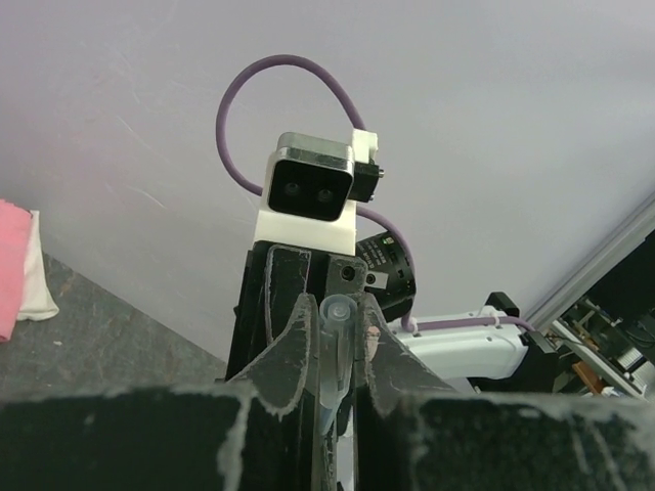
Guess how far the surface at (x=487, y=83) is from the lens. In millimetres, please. About 646 mm from the camera.
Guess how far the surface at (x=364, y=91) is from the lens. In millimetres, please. About 659 mm from the camera.
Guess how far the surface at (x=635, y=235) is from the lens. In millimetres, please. About 692 mm from the camera.
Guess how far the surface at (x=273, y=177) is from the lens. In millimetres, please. About 232 mm from the camera.
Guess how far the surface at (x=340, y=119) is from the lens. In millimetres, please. About 678 mm from the camera.
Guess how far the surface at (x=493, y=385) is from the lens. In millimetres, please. About 437 mm from the camera.
